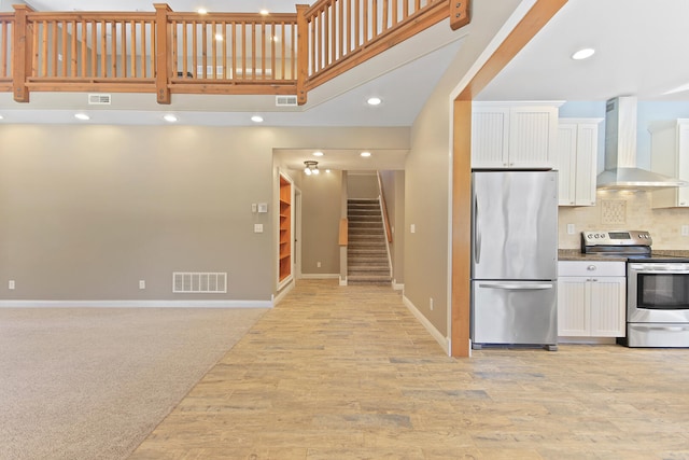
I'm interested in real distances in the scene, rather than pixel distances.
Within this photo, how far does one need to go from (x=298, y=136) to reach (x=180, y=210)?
2.05 meters

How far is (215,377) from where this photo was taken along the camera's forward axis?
2.44 metres

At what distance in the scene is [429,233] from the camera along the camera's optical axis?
3537mm

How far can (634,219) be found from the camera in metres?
3.65

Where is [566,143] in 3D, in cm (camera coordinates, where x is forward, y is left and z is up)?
(336, -238, 92)

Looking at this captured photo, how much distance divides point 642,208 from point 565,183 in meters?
1.13

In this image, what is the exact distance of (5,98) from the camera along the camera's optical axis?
12.8 feet

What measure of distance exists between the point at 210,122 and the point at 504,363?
4566mm

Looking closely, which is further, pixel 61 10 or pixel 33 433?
pixel 61 10

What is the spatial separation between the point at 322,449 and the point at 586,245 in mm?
3589

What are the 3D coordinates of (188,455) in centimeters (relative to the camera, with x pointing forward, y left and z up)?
(161, 80, -115)

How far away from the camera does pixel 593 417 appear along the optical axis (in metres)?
1.97

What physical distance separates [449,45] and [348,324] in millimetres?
3039

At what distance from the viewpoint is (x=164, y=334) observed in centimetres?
342

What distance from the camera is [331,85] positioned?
3459 millimetres

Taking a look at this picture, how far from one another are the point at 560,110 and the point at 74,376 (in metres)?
5.30

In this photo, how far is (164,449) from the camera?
165 cm

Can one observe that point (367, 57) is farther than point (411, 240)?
No

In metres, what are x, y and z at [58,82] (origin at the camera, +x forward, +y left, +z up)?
(3.84, 3.50, 1.81)

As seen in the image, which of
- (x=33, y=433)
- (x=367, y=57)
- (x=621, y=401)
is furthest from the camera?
(x=367, y=57)

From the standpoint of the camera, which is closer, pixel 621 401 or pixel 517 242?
pixel 621 401

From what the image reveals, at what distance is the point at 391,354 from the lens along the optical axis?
9.55ft

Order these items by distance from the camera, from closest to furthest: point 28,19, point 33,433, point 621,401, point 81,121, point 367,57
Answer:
point 33,433 < point 621,401 < point 367,57 < point 28,19 < point 81,121
